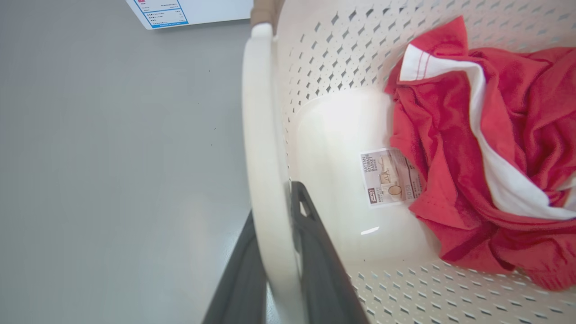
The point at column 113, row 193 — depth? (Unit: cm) 20.4 cm
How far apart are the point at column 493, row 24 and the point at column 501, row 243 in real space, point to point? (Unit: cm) 17.0 cm
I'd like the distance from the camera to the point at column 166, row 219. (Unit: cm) 20.5 cm
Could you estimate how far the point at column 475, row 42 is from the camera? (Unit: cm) 17.3 cm
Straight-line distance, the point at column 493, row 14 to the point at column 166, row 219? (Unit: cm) 31.8 cm
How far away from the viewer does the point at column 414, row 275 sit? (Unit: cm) 18.3 cm
